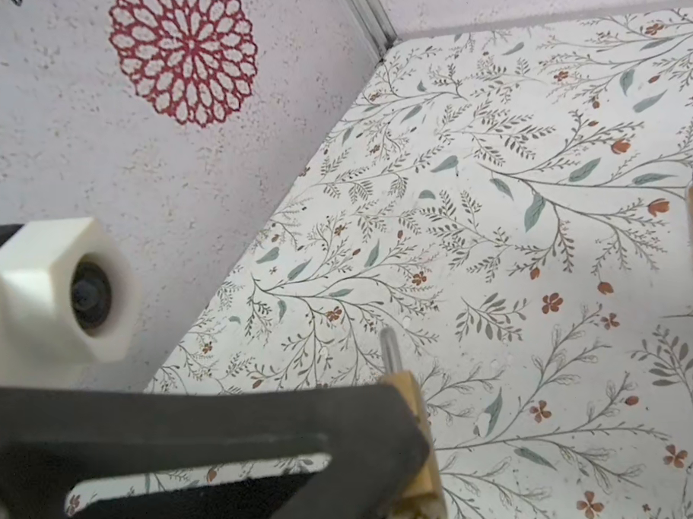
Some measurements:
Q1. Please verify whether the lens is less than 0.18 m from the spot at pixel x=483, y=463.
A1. no

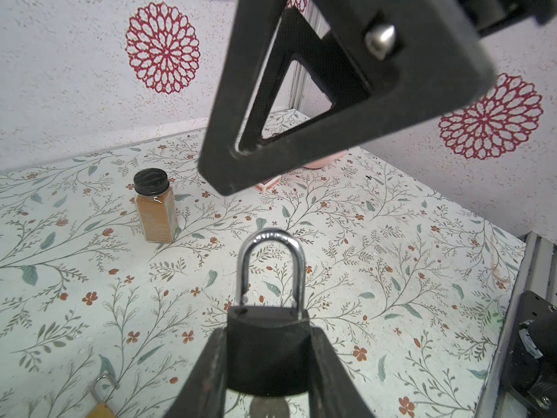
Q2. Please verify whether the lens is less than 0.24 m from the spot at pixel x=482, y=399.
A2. no

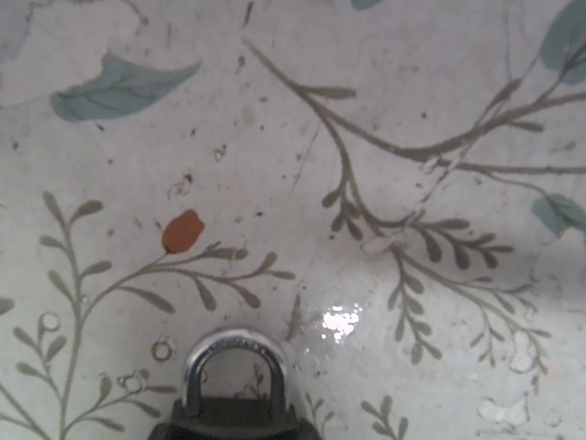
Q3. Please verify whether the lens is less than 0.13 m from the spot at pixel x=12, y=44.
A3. yes

